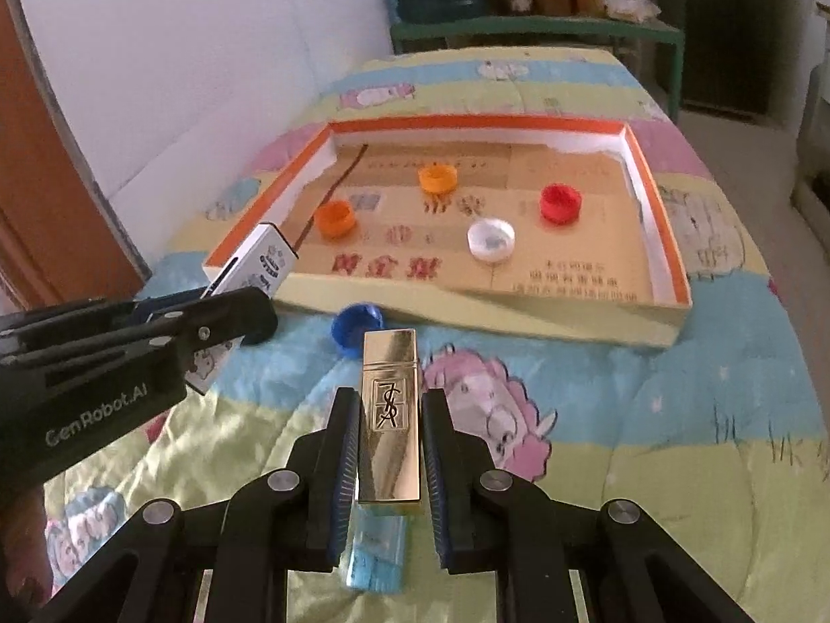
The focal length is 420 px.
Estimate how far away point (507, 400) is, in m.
0.193
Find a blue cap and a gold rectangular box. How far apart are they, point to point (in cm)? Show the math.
Blue cap: at (358, 319), depth ≈ 23.9 cm
Gold rectangular box: at (388, 461), depth ≈ 10.8 cm
Difference across the image ≈ 3.6 cm
Depth difference = 23.9 − 10.8 = 13.1 cm
Distance = √(difference across the image² + depth difference²) = √(3.6² + 13.1²) = 13.6 cm
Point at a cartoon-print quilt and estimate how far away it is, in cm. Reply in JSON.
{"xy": [709, 431], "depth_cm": 15.5}
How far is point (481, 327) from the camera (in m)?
0.224
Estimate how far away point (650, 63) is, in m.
1.718
